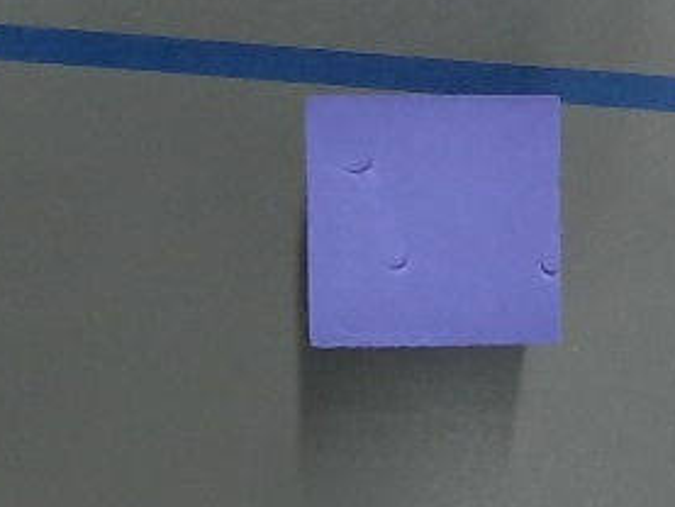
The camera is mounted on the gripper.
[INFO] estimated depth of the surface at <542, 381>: 13.4 inches
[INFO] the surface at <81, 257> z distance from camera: 13.4 inches
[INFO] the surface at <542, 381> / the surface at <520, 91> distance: 3.5 inches
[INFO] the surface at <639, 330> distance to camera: 13.3 inches
